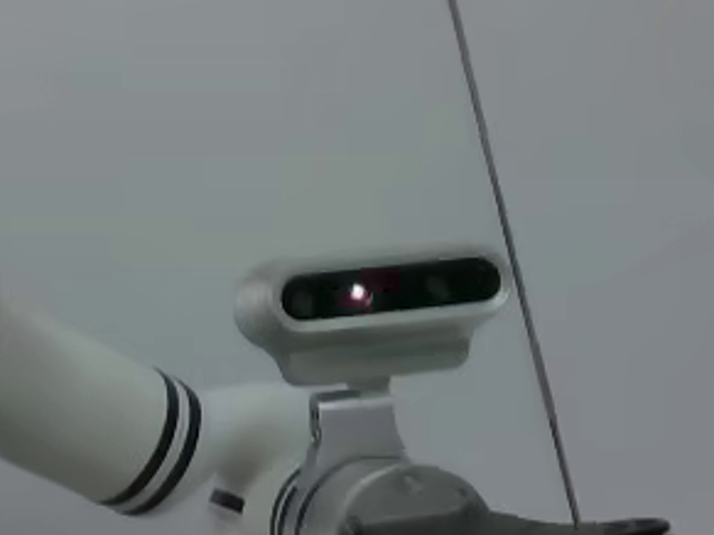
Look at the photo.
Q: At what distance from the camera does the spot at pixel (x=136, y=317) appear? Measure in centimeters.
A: approximately 86.3 centimeters
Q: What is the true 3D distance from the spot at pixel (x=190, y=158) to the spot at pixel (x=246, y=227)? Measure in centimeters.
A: approximately 5.2 centimeters
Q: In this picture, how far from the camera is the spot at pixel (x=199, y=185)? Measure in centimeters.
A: approximately 86.3 centimeters
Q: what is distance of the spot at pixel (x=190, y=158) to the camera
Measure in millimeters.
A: approximately 862 millimeters
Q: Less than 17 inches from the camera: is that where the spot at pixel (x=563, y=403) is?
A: no
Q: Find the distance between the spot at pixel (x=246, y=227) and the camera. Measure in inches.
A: approximately 34.1 inches
